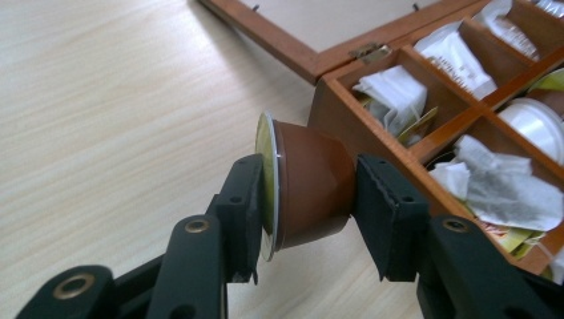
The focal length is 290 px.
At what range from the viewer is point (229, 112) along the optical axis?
8.21 inches

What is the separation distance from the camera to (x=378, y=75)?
17.8cm

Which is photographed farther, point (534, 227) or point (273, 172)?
point (534, 227)

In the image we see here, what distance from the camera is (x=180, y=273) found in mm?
56

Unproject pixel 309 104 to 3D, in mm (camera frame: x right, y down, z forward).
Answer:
(20, -42, 219)

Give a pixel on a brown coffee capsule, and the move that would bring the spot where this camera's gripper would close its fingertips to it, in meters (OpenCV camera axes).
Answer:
(309,193), offset (-0.001, 0.003, -0.025)

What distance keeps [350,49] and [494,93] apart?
87mm

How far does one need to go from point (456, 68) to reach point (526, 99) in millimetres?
44

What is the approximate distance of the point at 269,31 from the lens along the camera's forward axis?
19.9cm

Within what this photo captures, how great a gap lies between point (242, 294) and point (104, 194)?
0.330 ft

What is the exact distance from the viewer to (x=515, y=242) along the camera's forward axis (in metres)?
0.128

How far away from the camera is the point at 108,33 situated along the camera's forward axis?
9.39 inches

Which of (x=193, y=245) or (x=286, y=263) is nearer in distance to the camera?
(x=193, y=245)

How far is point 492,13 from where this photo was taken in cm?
21.3

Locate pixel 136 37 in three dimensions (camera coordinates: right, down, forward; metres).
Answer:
(-0.122, -0.102, 0.239)

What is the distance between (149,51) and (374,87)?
18.0 centimetres

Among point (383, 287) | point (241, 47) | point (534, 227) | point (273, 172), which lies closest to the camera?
point (273, 172)

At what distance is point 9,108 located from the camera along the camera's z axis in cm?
19.5
